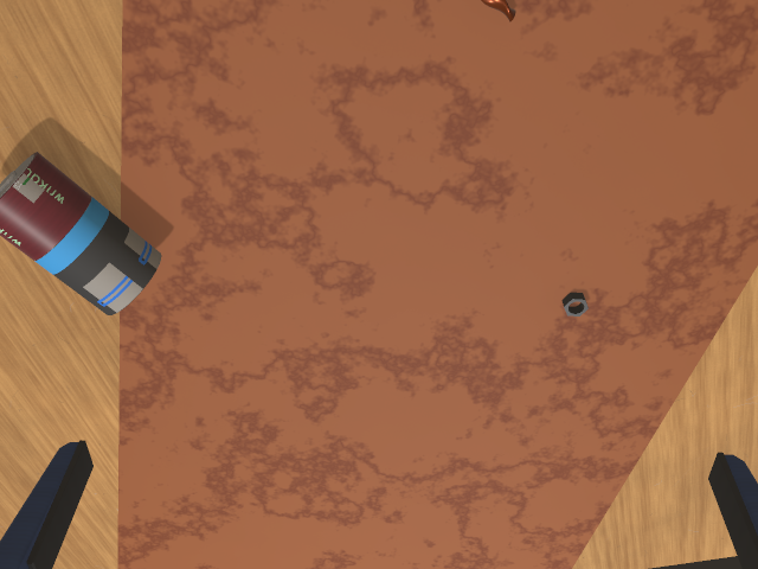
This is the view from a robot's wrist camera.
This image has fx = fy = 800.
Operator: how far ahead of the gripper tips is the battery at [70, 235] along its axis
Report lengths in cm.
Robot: About 17.2 centimeters
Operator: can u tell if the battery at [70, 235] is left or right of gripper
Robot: Left
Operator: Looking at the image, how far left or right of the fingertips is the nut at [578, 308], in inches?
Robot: Right: 3.1 inches
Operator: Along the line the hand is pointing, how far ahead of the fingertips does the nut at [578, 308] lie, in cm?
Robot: About 20.6 centimeters
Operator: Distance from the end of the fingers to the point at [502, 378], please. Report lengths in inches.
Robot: About 11.1 inches
